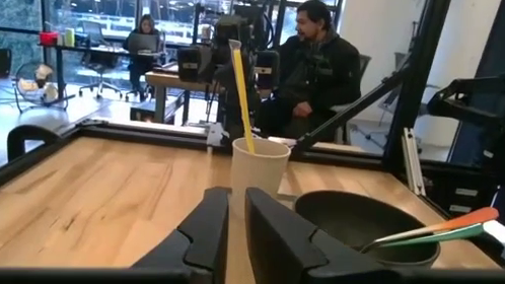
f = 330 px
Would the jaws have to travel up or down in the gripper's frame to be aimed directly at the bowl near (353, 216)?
down

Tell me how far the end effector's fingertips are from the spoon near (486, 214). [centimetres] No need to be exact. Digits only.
36

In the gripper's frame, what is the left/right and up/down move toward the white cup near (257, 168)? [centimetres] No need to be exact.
right: 6 and down: 13

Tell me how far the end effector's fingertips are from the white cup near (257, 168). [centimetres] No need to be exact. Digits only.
35

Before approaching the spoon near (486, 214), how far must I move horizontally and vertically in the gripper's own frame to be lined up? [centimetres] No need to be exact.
right: 27 and down: 12

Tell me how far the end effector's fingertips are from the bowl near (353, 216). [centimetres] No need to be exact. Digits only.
36

